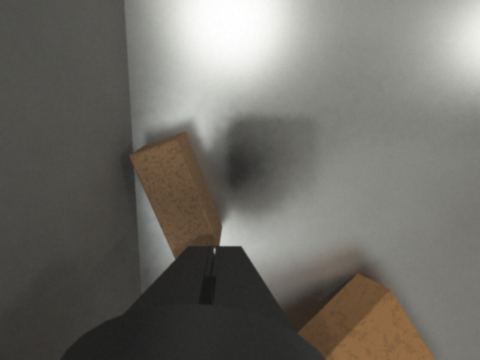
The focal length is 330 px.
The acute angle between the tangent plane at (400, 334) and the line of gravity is 65 degrees.
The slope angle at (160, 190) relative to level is 0 degrees.
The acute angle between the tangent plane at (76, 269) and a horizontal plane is 90 degrees.
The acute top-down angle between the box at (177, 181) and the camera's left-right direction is 71 degrees.
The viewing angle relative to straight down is 17 degrees.
